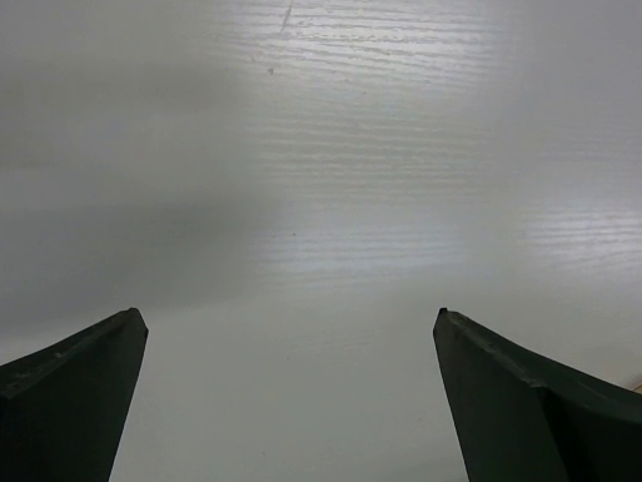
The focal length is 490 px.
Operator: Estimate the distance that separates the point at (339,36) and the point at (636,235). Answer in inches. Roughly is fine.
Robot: Roughly 9 in.
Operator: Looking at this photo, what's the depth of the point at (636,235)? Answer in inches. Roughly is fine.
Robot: Roughly 12 in.
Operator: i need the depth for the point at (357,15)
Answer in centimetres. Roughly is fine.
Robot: Roughly 20 cm.
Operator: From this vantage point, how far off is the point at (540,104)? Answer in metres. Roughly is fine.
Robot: Roughly 0.24 m.
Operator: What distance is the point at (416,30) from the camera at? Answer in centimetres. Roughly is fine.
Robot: Roughly 21 cm.
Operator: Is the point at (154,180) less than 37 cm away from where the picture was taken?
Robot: Yep.
